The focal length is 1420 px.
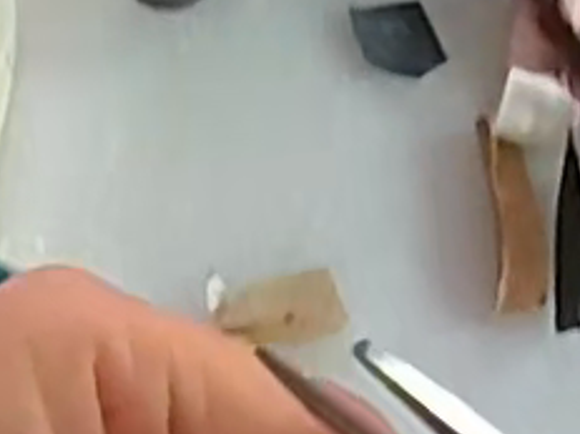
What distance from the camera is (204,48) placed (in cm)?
33.6

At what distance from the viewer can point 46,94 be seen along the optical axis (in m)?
0.328

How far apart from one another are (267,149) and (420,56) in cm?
4.3

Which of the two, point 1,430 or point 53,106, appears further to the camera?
point 53,106

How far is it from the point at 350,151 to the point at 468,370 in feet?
0.192

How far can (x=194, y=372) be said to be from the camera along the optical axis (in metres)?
0.175

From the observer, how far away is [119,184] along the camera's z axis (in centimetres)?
32.2

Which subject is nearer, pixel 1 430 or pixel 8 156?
pixel 1 430

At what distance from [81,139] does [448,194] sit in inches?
3.32

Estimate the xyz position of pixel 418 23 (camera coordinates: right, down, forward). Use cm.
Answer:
(3.0, -4.6, 33.7)

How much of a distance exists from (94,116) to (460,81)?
0.280ft

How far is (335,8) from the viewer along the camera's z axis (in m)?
0.339

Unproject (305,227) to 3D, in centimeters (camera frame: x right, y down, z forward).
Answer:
(0.3, 0.2, 32.0)

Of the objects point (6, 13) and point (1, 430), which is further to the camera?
point (6, 13)

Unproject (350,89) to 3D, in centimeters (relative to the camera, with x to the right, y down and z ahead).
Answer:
(1.4, -3.0, 33.3)

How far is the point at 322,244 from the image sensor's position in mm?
318

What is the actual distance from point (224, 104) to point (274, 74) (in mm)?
14

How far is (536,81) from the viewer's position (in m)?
0.315

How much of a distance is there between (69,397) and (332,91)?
173 mm

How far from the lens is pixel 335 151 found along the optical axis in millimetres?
327

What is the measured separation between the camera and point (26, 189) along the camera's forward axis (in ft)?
1.046
